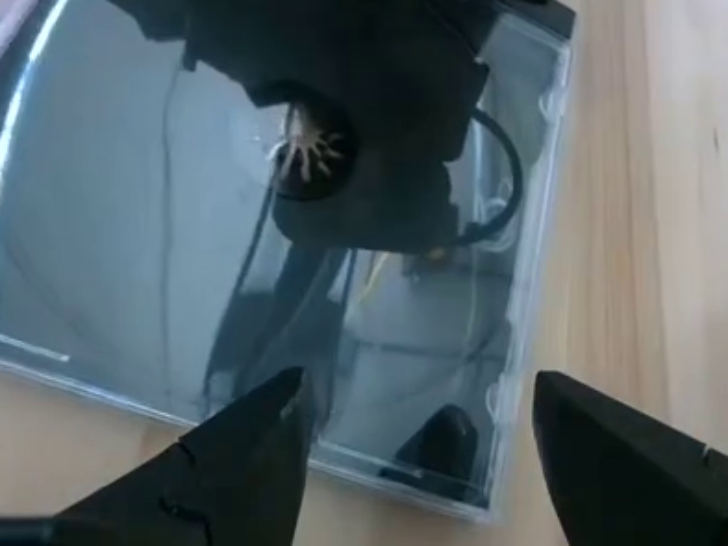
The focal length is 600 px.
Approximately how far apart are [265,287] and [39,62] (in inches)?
2.82

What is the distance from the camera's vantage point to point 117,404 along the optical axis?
0.397ft

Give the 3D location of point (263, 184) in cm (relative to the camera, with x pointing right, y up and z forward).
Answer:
(-2.5, 2.2, 14.8)

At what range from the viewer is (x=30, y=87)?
0.133 meters

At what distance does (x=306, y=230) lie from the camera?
148 millimetres

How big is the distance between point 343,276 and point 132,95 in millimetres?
66

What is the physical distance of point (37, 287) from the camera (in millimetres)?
122

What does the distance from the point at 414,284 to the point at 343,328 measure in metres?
0.023

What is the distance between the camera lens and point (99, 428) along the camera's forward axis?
0.391 feet

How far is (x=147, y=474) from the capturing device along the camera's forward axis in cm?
6.6

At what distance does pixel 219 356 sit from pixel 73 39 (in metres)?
0.081

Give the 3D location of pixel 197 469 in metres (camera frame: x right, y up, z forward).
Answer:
(-0.019, -0.022, 0.067)

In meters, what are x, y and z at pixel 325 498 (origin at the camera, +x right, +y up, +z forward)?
(-0.009, -0.051, 0.135)

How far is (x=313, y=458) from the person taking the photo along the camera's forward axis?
0.133 m

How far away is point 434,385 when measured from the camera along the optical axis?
0.489ft

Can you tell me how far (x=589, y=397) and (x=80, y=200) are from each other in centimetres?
10.9

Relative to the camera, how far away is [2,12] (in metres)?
0.139

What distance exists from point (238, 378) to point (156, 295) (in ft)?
0.083
